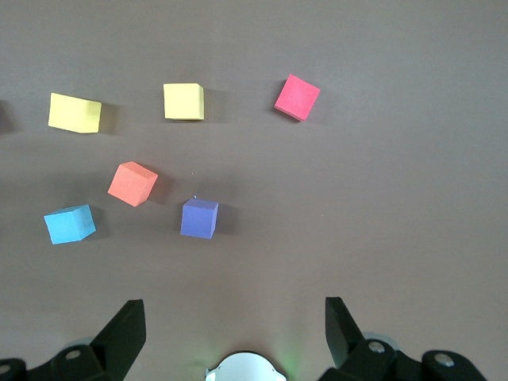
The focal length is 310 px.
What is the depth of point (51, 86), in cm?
60.2
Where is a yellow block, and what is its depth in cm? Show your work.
Pixel: (71, 114)
Opposite edges: (71, 130), (77, 98)
Apparent span = sqrt((77 - 71)^2 + (130 - 98)^2) = 33 px
Real span ≈ 5.9 cm
Depth = focal length * real span / apparent span = 310 * 5.9 / 33 = 55.4 cm
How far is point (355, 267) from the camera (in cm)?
66.3
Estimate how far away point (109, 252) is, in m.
0.67
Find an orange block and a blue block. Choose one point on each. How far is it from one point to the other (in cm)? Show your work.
Orange block: pixel (132, 182), depth ≈ 57.7 cm
Blue block: pixel (69, 224), depth ≈ 59.1 cm
Difference across the image ≈ 15.3 cm
Depth difference = 59.1 - 57.7 = 1.4 cm
Total distance = sqrt(difference across the image^2 + depth difference^2) = sqrt(15.3^2 + 1.4^2) = 15.4 cm
